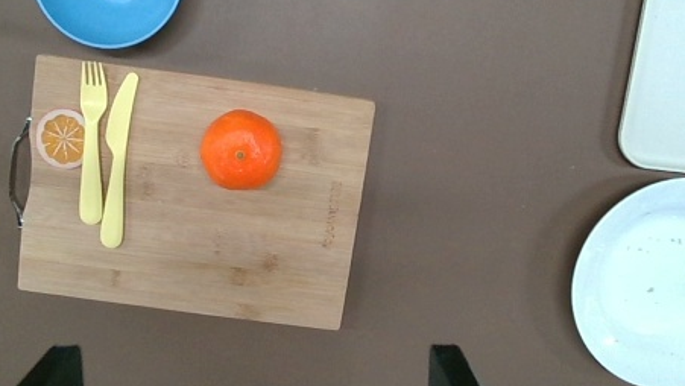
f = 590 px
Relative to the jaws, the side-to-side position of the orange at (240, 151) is 4 cm left.
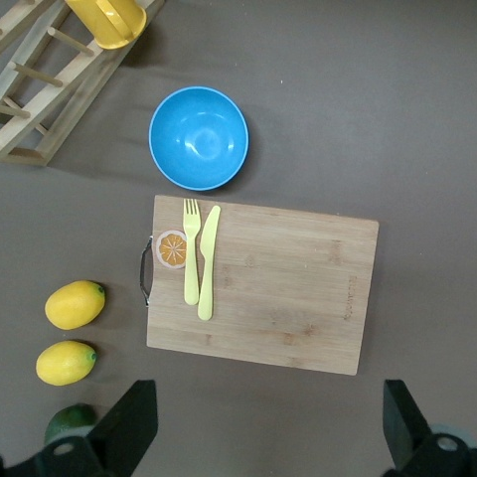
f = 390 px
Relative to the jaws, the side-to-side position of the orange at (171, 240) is 17 cm left.
